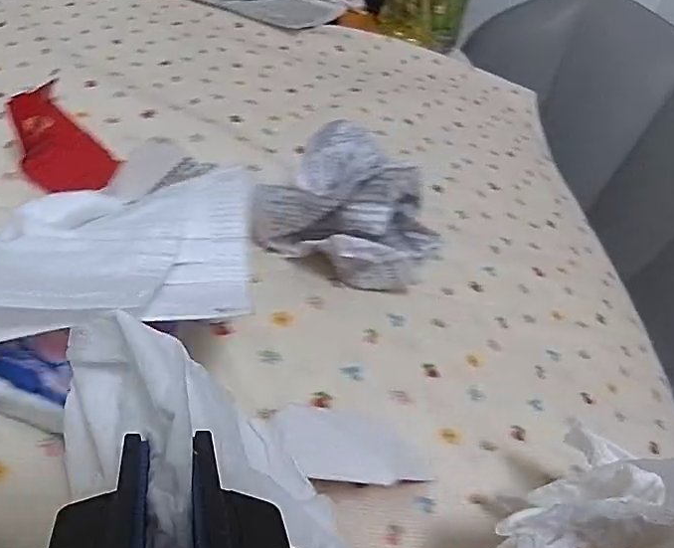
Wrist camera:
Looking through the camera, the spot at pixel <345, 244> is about 0.247 m away.
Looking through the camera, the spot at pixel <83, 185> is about 0.258 m away.
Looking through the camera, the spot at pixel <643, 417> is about 0.283 m away.
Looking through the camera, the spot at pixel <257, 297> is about 0.244 m away.
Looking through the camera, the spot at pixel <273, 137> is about 0.350 m away.
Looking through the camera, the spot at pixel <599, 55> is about 0.701 m away.
